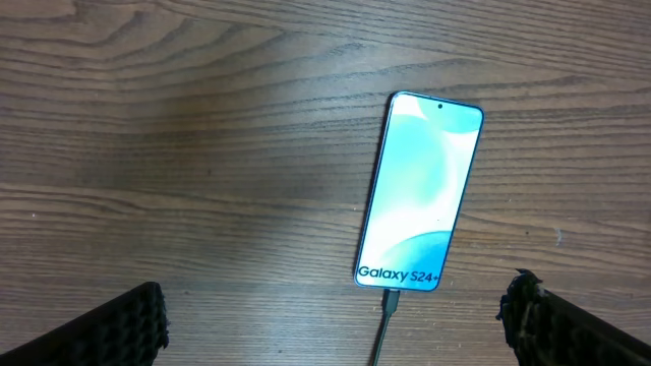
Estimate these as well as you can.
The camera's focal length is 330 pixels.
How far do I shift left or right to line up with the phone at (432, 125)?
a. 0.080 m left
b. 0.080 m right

b

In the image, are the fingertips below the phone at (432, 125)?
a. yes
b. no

a

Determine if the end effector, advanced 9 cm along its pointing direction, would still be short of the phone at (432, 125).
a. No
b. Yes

b

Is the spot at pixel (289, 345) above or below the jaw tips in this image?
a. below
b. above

a

